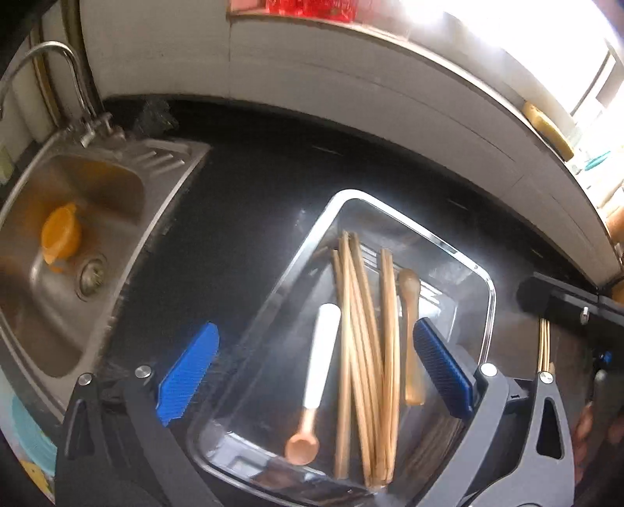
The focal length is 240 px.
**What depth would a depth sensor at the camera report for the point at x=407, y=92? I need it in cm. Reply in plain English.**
As far as I can tell, the point at x=407, y=92 is 22.0 cm from the camera.

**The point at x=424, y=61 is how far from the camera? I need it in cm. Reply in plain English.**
The photo places the point at x=424, y=61 at a depth of 17.8 cm.

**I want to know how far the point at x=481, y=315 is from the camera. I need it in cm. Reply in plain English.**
From the lens, the point at x=481, y=315 is about 20.3 cm away.

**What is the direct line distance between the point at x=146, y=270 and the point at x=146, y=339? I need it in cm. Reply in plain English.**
The Euclidean distance from the point at x=146, y=270 to the point at x=146, y=339 measures 6.8 cm.

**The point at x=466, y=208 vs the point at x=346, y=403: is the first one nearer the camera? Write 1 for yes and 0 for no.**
0

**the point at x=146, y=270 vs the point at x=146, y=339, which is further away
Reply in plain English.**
Of the point at x=146, y=270 and the point at x=146, y=339, the one farther from the camera is the point at x=146, y=270.

